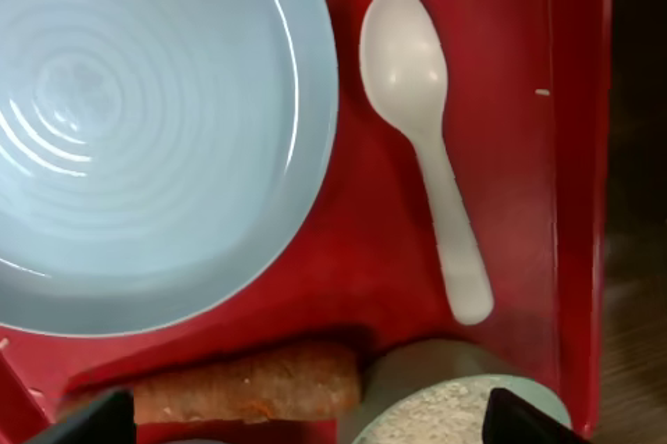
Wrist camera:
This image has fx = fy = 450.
**What depth does the camera see the white spoon at in cm? No need to be exact.**
19 centimeters

**What depth does the camera see the light blue plate at in cm? No need to be exact.**
17 centimeters

**What depth does the camera see the orange carrot at in cm? No need to be exact.**
20 centimeters

**Actual length of the orange carrot, please. Answer in cm. No need to be exact.**
11 centimeters

**width of the orange carrot in cm? No need to be exact.**
3 centimeters

**How far is the light blue plate at pixel x=88, y=153 away from the white spoon at pixel x=432, y=159 in cm? No need to be exact.**
14 centimeters

